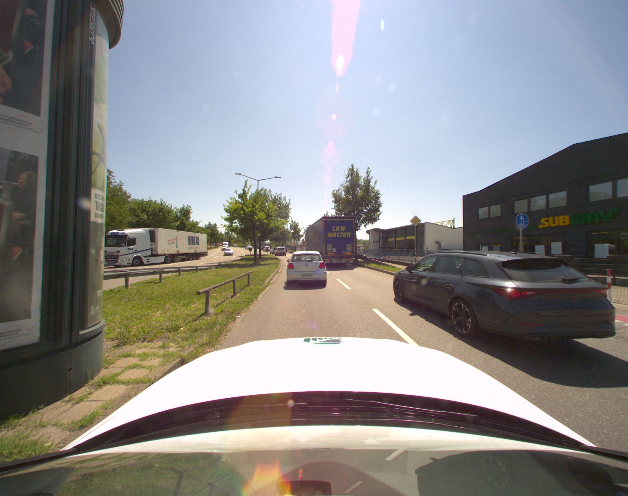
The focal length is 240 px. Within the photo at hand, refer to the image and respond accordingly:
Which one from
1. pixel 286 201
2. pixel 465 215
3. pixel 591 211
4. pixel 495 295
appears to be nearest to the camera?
pixel 495 295

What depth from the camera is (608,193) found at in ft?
44.2

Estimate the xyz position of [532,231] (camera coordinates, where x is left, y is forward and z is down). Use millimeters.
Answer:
(-16392, 17349, -1229)

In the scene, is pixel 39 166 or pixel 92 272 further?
pixel 92 272

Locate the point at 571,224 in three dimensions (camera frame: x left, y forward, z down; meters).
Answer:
(-16.83, 15.08, -1.55)

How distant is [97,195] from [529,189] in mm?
24302

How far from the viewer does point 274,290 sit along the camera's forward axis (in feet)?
29.3

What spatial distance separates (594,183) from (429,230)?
21.8m

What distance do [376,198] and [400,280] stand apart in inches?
714

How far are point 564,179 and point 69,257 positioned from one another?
23.7 meters

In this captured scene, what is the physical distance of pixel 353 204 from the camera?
23054 millimetres

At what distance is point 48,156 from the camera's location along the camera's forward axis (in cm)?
223

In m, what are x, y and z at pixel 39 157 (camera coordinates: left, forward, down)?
(2.44, 2.17, -0.80)

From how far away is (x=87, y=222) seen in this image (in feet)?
8.21

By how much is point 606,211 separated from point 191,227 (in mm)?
47626

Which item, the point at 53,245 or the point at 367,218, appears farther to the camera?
the point at 367,218

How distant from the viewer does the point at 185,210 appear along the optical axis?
41.8 metres

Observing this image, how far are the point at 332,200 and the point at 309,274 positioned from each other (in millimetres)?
18128

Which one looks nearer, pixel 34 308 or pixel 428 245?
pixel 34 308

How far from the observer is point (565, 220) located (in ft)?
50.2

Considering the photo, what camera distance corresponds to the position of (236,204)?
76.2 feet

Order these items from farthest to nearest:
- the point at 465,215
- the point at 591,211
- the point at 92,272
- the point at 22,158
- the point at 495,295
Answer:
1. the point at 465,215
2. the point at 591,211
3. the point at 495,295
4. the point at 92,272
5. the point at 22,158

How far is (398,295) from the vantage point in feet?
22.0
